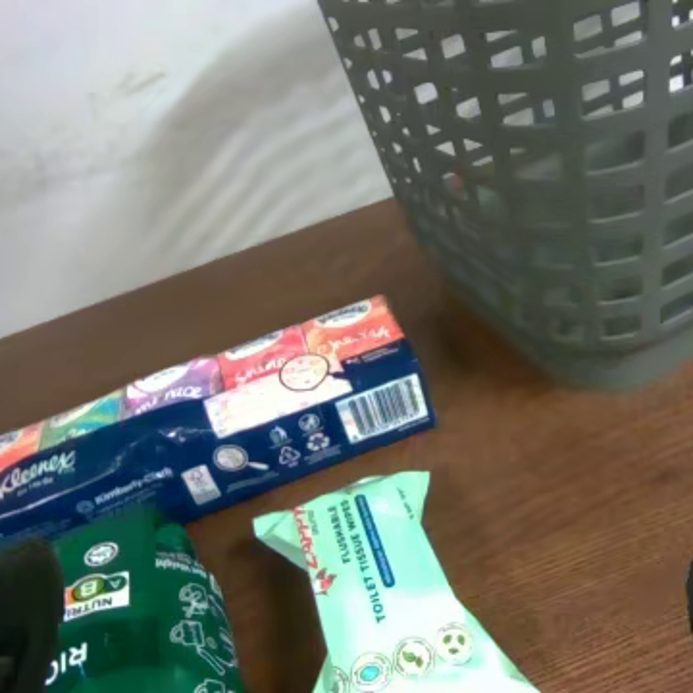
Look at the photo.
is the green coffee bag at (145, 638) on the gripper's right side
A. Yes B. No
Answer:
B
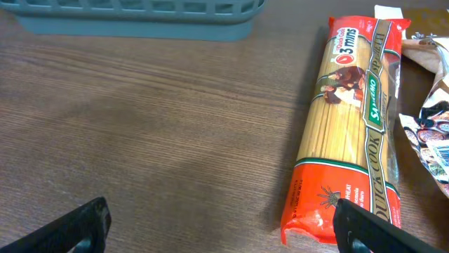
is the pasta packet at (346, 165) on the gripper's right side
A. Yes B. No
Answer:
A
